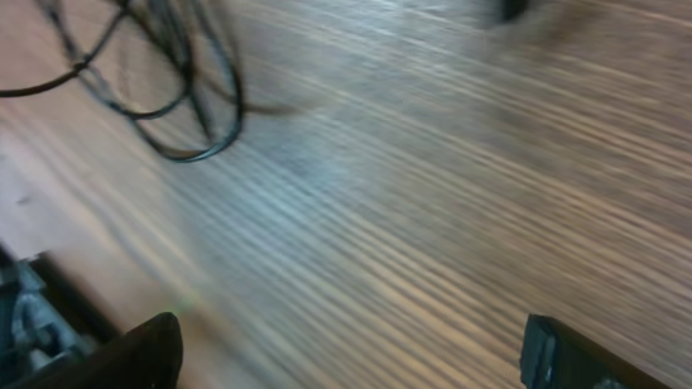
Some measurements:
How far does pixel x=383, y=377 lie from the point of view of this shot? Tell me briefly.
It's about 0.188 m away.

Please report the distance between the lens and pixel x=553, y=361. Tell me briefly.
It's roughly 0.083 m from the lens.

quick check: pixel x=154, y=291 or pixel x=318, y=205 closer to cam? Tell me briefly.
pixel x=318, y=205

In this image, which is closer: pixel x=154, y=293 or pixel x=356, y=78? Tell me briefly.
pixel x=356, y=78

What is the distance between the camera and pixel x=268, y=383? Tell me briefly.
Depth: 0.246 m.

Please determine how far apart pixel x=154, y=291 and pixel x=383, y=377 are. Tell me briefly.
Close to 0.188 m.

